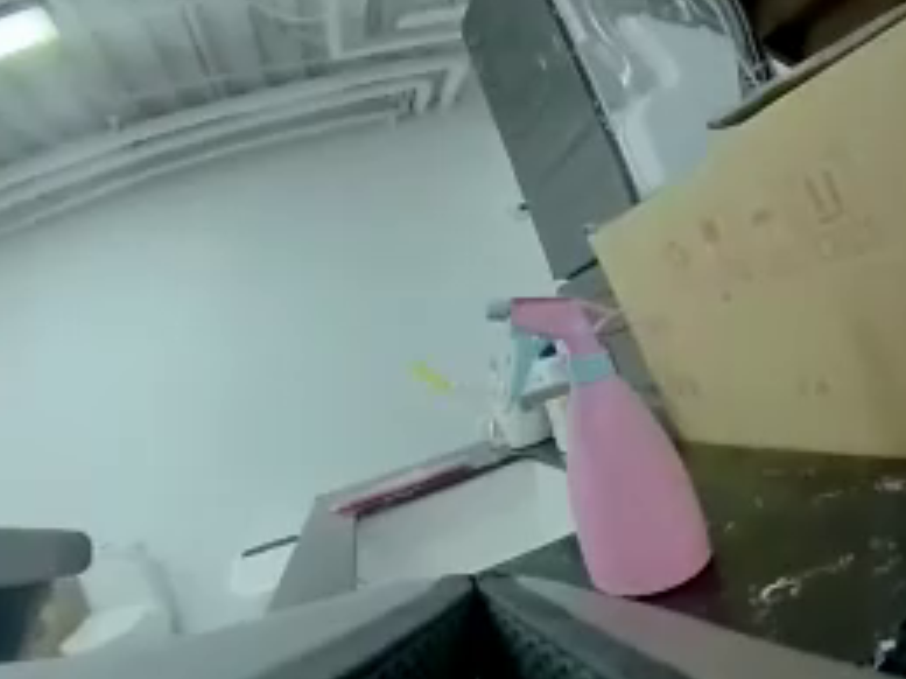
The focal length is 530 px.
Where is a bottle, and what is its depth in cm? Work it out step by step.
Position in the image: (631, 470)
Opposite edges: (565, 454), (662, 423)
Apparent size = sqrt((662 - 565)^2 + (454 - 423)^2) = 102 px
Actual size: about 6.3 cm
Depth = focal length * actual size / apparent size = 530 * 6.3 / 102 = 32.7 cm
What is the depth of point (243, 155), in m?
2.773
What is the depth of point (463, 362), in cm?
284.5
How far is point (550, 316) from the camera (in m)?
0.338
